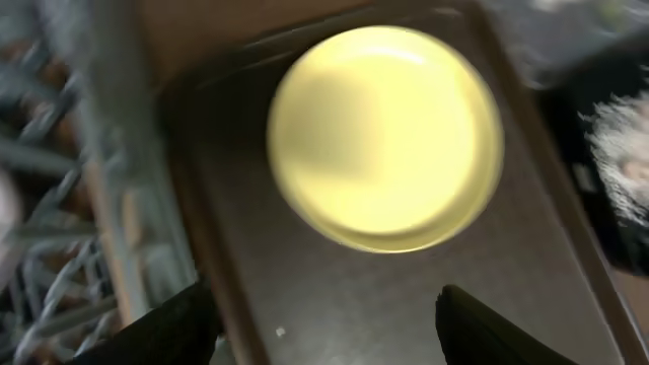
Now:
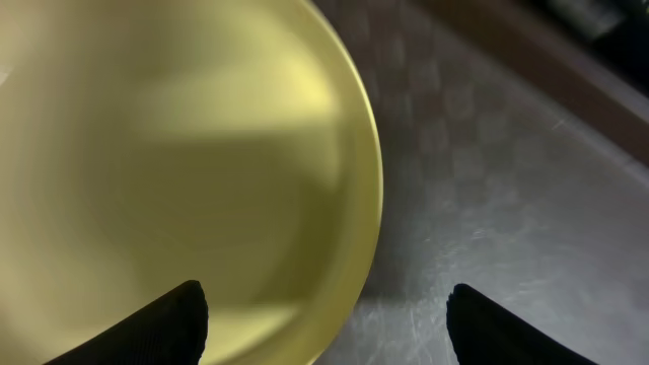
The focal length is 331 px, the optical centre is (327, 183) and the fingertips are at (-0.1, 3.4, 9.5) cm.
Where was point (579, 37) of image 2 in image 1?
[577, 186]
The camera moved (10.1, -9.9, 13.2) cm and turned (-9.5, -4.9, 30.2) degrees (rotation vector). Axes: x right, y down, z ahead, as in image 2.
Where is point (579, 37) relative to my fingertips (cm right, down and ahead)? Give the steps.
In image 1: (577, 186)
Lens distortion: too large to triangulate
Depth ≈ 11.8 cm
Right of the camera ≈ 9.1 cm
Down from the camera ≈ -5.3 cm
From the fingertips = (right, down, depth) - fingertips = (9.1, -5.3, 11.8) - (-0.1, 3.4, 9.5) = (9.2, -8.7, 2.3) cm
Between the fingers? no
